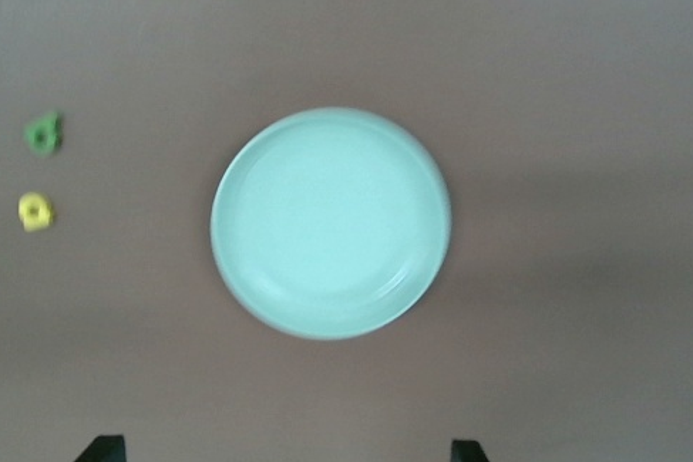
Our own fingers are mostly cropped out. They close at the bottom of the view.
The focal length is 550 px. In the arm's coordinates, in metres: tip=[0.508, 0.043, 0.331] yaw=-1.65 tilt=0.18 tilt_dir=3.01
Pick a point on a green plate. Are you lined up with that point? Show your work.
Green plate: pixel (329, 222)
Spot straight below the gripper: (316, 211)
Offset right in the picture ≈ 0.011 m
Offset up in the picture ≈ -0.010 m
Picture right, in the arm's axes = (cos(yaw), sin(yaw)) = (cos(-1.65), sin(-1.65)) = (-0.079, -0.997)
Picture up, in the arm's axes = (-sin(yaw), cos(yaw)) = (0.997, -0.079)
Move = offset right * picture right + offset up * picture up = 0.011 * (-0.079, -0.997) + (-0.010) * (0.997, -0.079) = (-0.011, -0.010) m
Target = tip + move = (0.508, 0.043) + (-0.011, -0.010) = (0.497, 0.033) m
Length of the move = sqrt((-0.011)^2 + (-0.010)^2) = 0.015 m
Lined up (within 0.02 m)? 0.015 < 0.02, so yes
